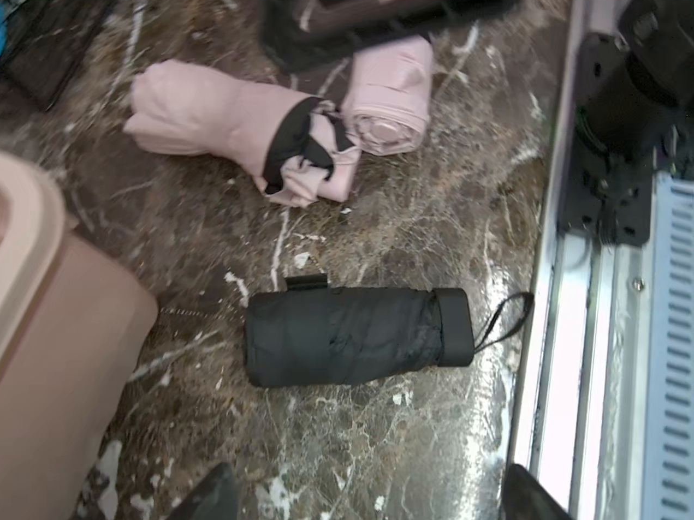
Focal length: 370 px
Which one's further back, point (112, 106) or point (203, 445)?

point (112, 106)

Which one's further back, point (187, 7) or the worktop @ (366, 459)?

point (187, 7)

Which one's further back, point (149, 167) or point (614, 491)?

point (149, 167)

